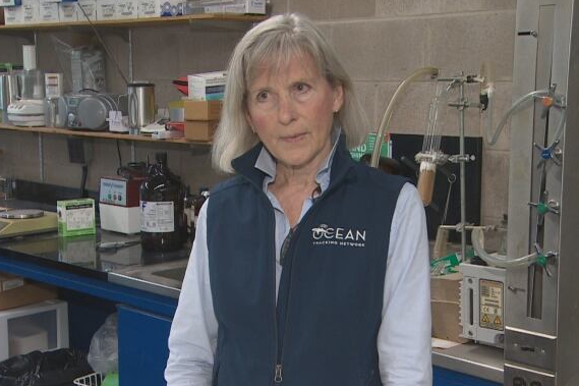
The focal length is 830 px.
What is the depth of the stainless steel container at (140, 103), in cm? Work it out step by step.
Edges: (137, 81), (138, 130)
True span: about 19.8 cm
Span in the image = sqrt((138 - 137)^2 + (130 - 81)^2) = 49 px
Depth = focal length * true span / span in the image = 830 * 19.8 / 49 = 335.4 cm
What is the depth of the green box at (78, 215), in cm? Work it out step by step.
Edges: (57, 217), (96, 217)
True span: about 15.9 cm
Span in the image = 96 - 57 = 39 px
Depth = focal length * true span / span in the image = 830 * 15.9 / 39 = 338.4 cm
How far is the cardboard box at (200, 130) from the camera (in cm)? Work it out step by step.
Edges: (183, 131), (215, 131)
True span: about 11.6 cm
Span in the image = 215 - 183 = 32 px
Depth = focal length * true span / span in the image = 830 * 11.6 / 32 = 300.9 cm
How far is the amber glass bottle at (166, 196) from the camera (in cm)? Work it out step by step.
Edges: (161, 152), (163, 252)
True span: about 37.6 cm
Span in the image = sqrt((163 - 161)^2 + (252 - 152)^2) = 100 px
Depth = focal length * true span / span in the image = 830 * 37.6 / 100 = 312.1 cm
